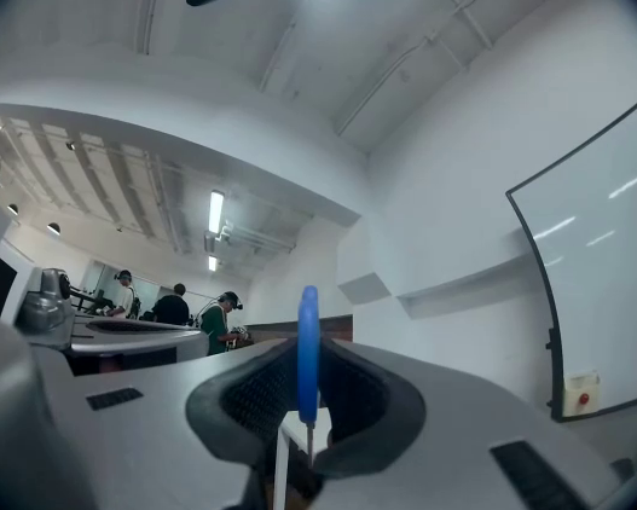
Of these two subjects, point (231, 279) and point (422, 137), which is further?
point (231, 279)

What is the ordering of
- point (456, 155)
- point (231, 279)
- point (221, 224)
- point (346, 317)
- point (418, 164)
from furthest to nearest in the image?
point (231, 279) > point (221, 224) > point (346, 317) > point (418, 164) > point (456, 155)

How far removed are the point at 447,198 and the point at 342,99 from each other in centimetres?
153.0

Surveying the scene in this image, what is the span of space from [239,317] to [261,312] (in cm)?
204.1

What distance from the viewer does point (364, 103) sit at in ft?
4.652

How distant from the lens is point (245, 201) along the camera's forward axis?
2873mm

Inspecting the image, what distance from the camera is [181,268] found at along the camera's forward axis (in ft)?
16.955

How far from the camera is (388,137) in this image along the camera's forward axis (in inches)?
66.14

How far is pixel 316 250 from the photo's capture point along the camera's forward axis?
2519 millimetres

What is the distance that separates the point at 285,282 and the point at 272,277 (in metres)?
0.975

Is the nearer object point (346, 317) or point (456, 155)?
point (456, 155)

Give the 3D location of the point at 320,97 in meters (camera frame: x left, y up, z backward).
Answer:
(-0.034, 1.673, -1.563)

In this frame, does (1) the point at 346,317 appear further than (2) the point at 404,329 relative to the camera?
Yes

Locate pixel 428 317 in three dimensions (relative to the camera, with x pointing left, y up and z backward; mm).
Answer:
(-705, -403, -1048)

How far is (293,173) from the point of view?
122.3cm

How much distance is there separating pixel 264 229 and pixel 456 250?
326.6 cm

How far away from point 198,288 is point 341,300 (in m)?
5.454

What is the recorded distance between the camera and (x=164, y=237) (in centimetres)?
466.5

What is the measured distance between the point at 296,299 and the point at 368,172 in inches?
76.12

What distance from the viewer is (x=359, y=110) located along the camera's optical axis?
148.9 cm

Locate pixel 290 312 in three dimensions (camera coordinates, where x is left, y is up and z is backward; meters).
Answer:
(0.415, -0.866, -2.669)

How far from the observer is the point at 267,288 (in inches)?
166.62

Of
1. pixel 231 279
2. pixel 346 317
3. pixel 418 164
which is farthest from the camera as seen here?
pixel 231 279
